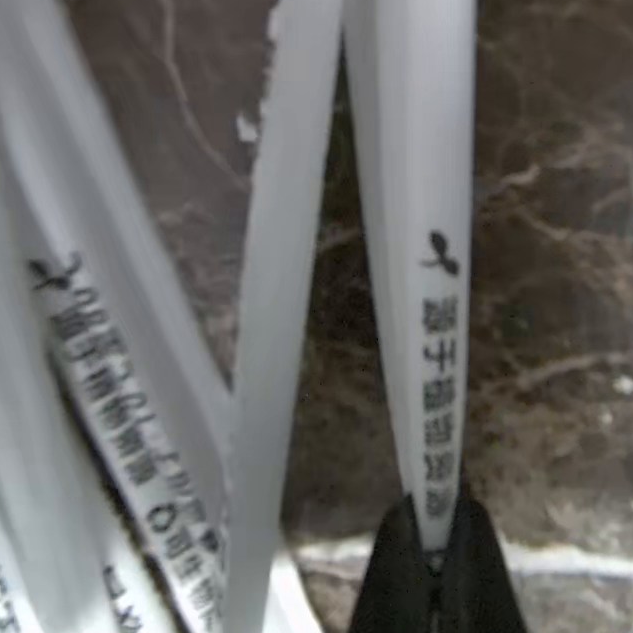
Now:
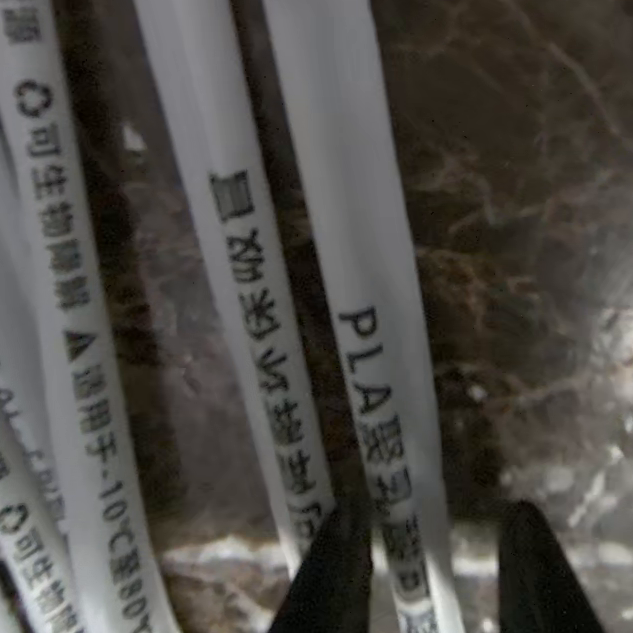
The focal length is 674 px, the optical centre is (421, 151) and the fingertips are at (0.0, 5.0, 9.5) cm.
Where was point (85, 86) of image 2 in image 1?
[194, 78]
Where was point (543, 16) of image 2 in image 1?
out of view
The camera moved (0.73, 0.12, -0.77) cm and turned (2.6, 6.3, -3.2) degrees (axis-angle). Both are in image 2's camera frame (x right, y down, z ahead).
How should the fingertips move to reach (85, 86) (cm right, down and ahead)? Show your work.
In image 1: (194, 78)
Lens distortion: small
With the camera's turn undone = (194, 78) rotated by (-2.6, -6.3, 3.2) degrees = (113, 91)
Disparity in x = 113 - 85 = 28 px
Pixels from centre = 113 - 421 = -308 px
Depth = (focal length * move right - pixels from centre * move ahead) / disparity = (674 * 0.73 - (-308) * (-0.77)) / 28 = (492.02 - 237.16) / 28 = 254.86 / 28 = 9.1 cm
Right of the camera = (x - centre x) * depth / focal length = (85 - 421) * 9.1 / 674 = -4.5 cm
Down from the camera = (y - centre y) * depth / focal length = (86 - 151) * 9.1 / 674 = -0.9 cm
From the fingertips = (right, down, depth) - fingertips = (-4.5, -0.9, 9.1) - (0.0, 5.0, 9.5) = (-4.5, -5.9, -0.4) cm
If I closed now, would that point be between the fingertips? no
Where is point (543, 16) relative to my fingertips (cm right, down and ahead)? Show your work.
In image 1: out of view, so can't triangulate
Estimated depth ≈ 8.2 cm
Right of the camera = (x - centre x) * depth / focal length = (543 - 421) * 8.2 / 674 = 1.5 cm
Down from the camera = (y - centre y) * depth / focal length = (16 - 151) * 8.2 / 674 = -1.6 cm
From the fingertips = (right, down, depth) - fingertips = (1.5, -1.6, 8.2) - (0.0, 5.0, 9.5) = (1.5, -6.6, -1.3) cm
If I closed now, would that point be between the fingertips? no
